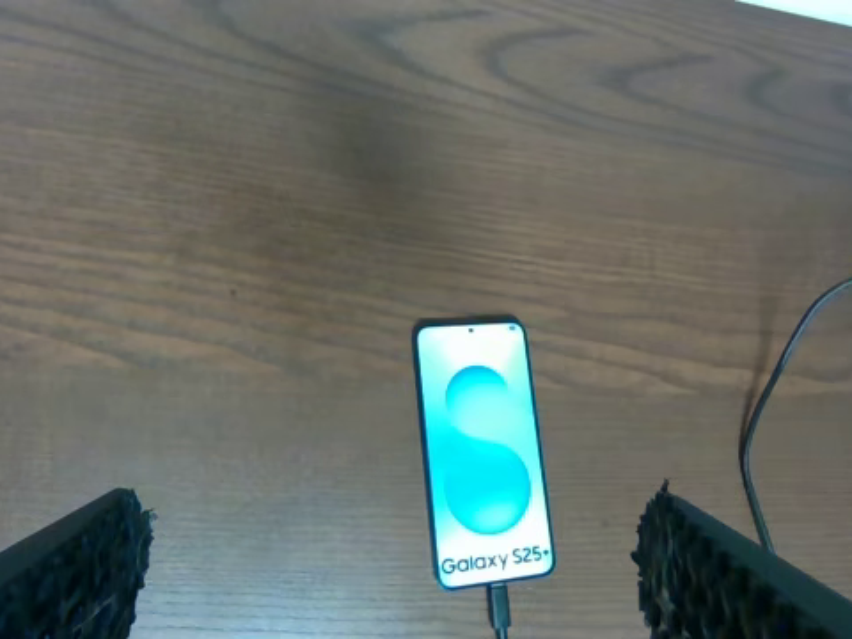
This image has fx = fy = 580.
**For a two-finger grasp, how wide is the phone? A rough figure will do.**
0.08 meters

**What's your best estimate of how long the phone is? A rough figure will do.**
0.16 meters

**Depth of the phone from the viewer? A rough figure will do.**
0.35 meters

